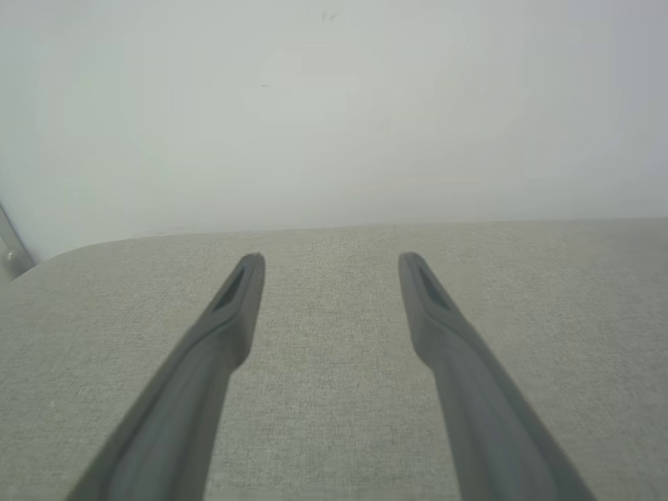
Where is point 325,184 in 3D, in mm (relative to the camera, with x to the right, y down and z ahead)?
(-14, -119, 606)

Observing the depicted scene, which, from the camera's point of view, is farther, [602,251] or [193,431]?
[602,251]

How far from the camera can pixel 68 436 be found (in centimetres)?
21.2

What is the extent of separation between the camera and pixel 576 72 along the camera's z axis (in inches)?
19.65

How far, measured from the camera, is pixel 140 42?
0.50 meters

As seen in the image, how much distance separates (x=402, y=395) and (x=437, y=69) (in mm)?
483

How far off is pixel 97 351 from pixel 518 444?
1.028ft

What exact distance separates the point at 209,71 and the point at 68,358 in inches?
17.40

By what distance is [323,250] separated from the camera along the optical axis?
391mm

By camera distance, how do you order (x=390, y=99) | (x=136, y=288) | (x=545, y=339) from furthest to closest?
(x=390, y=99) > (x=136, y=288) > (x=545, y=339)

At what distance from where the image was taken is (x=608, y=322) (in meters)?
0.26

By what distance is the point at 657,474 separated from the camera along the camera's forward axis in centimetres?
16.8

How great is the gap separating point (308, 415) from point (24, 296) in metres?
0.35

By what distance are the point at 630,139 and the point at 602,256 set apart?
36.9 centimetres

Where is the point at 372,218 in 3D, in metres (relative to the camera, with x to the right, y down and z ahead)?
(0.073, -0.062, 0.636)

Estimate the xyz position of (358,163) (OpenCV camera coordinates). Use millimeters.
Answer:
(43, -152, 584)

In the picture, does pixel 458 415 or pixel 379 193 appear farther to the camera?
pixel 379 193

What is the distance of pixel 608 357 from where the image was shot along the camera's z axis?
0.756ft

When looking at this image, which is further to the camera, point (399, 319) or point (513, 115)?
point (513, 115)

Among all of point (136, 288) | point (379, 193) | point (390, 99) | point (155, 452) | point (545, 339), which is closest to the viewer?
point (155, 452)

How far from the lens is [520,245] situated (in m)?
0.37

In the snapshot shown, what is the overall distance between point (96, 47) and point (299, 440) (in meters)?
0.62

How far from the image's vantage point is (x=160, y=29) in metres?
0.49
